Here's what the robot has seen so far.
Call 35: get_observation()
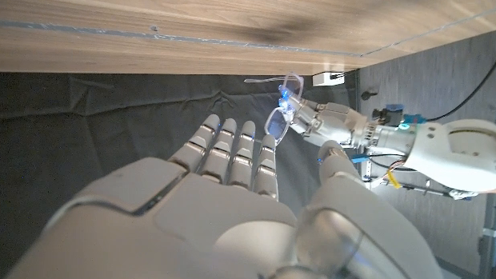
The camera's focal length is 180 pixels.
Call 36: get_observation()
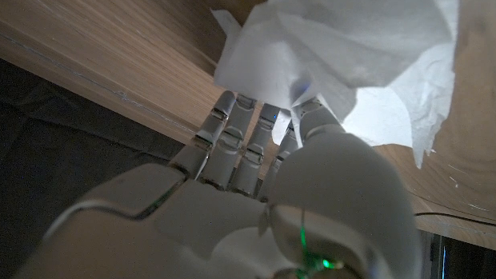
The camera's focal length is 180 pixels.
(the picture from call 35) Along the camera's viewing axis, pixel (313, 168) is 851 mm out.
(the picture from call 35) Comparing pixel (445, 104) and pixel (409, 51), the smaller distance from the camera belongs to pixel (409, 51).
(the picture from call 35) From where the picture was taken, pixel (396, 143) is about 293 mm away.
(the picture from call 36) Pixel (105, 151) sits 559 mm from the camera.
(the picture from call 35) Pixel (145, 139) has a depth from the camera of 557 mm.
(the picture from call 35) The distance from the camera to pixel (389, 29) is 402 mm.
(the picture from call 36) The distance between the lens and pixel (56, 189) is 492 mm.
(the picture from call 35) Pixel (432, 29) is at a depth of 427 mm.
